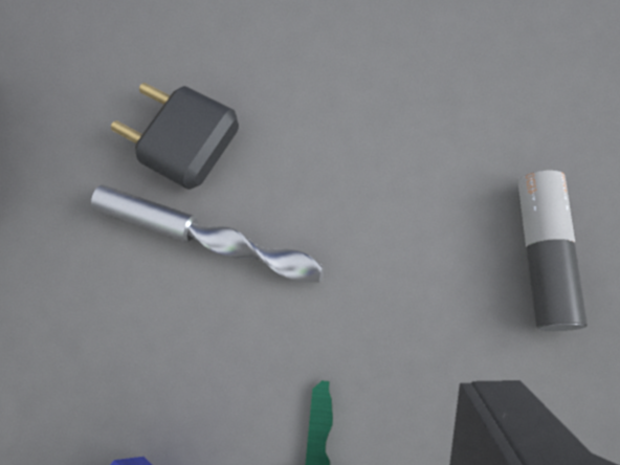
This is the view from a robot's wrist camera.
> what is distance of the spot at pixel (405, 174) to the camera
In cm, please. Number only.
21.2
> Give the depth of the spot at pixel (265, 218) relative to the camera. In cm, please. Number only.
21.0
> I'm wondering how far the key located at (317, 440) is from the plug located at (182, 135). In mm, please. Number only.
114
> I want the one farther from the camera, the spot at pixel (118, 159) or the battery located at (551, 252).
spot at pixel (118, 159)
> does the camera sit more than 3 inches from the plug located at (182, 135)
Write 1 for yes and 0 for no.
1
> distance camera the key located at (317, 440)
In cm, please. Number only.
18.2
